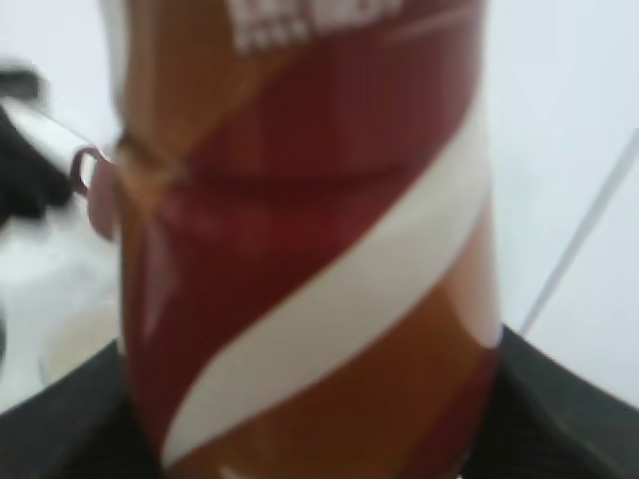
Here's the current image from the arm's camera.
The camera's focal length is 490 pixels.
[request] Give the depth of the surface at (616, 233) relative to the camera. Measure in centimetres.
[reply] The surface at (616, 233) sits about 51.9 cm away.
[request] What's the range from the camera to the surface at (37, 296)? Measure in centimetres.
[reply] It's about 35.0 cm away.
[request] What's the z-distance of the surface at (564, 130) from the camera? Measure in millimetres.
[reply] About 486 mm.
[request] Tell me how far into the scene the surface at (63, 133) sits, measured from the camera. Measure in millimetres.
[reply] It's roughly 484 mm from the lens.
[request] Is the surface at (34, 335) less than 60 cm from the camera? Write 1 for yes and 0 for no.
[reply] 1
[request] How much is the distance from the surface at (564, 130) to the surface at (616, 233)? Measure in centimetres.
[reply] About 12.8 cm apart.
